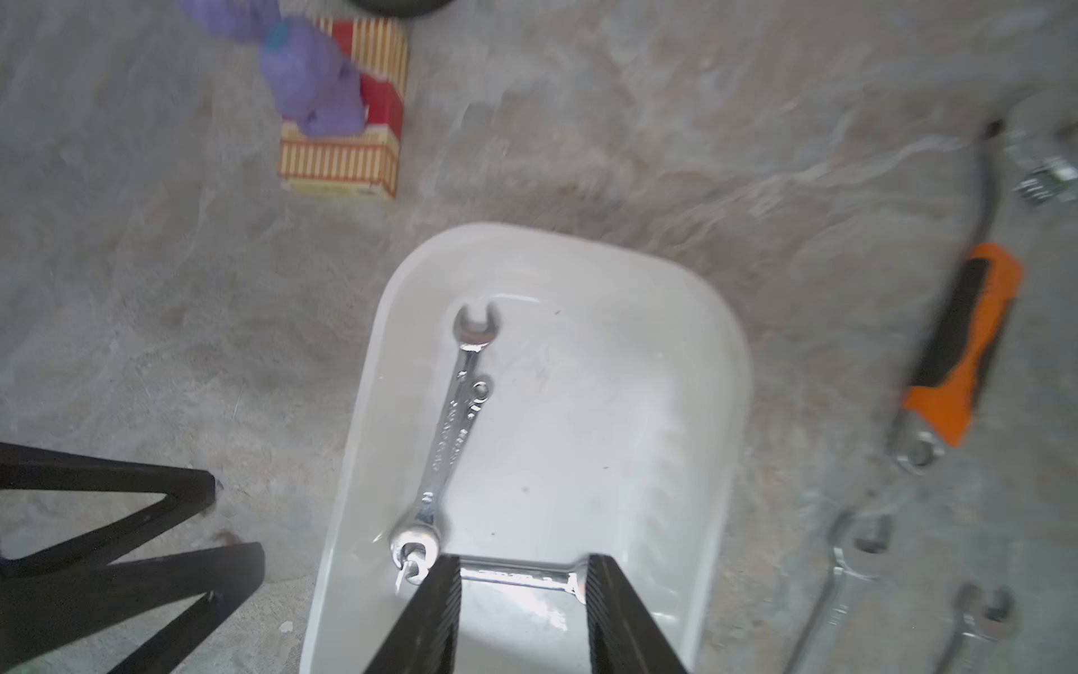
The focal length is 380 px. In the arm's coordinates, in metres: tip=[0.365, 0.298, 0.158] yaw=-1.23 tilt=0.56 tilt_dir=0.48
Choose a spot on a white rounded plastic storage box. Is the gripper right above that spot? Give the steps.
White rounded plastic storage box: at (597, 464)
Going straight down, the gripper lands at: (549, 459)
Offset right in the picture ≈ 0.029 m
Offset up in the picture ≈ -0.002 m
Picture right, in the arm's axes = (cos(yaw), sin(yaw)) = (cos(-1.23), sin(-1.23)) = (0.334, -0.942)
Picture up, in the arm's axes = (-sin(yaw), cos(yaw)) = (0.942, 0.334)
Move = offset right · picture right + offset up · picture up = 0.029 · (0.334, -0.942) + (-0.002) · (0.942, 0.334) = (0.008, -0.028) m
Target = tip + move = (0.365, 0.298) + (0.008, -0.028) = (0.373, 0.270) m
Length of the move = √(0.008² + (-0.028)²) = 0.029 m
Lined up (within 0.02 m)? 0.029 ≥ 0.02, so no
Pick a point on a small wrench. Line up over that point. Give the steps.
Small wrench: at (417, 532)
Going straight down, the gripper lands at: (549, 459)
Offset right in the picture ≈ -0.080 m
Offset up in the picture ≈ -0.041 m
Picture right, in the arm's axes = (cos(yaw), sin(yaw)) = (cos(-1.23), sin(-1.23)) = (0.334, -0.942)
Picture up, in the arm's axes = (-sin(yaw), cos(yaw)) = (0.942, 0.334)
Move = offset right · picture right + offset up · picture up = -0.080 · (0.334, -0.942) + (-0.041) · (0.942, 0.334) = (-0.065, 0.062) m
Target = tip + move = (0.365, 0.298) + (-0.065, 0.062) = (0.300, 0.360) m
Length of the move = √((-0.065)² + 0.062²) = 0.090 m
Already lined up (within 0.02 m)? 0.090 ≥ 0.02, so no
